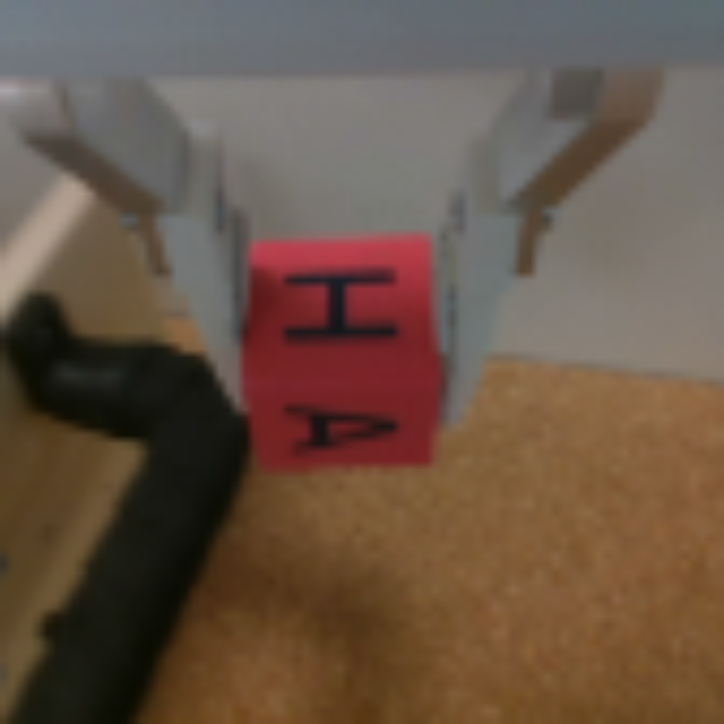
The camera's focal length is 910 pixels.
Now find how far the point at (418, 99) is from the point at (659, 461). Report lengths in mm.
~210 mm
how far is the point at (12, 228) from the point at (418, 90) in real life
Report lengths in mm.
~246 mm
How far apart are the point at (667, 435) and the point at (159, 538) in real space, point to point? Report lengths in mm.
~293 mm
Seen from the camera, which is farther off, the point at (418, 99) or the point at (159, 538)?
the point at (418, 99)
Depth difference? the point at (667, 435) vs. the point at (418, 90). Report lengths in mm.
~71 mm
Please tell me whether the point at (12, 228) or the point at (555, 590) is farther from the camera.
the point at (12, 228)
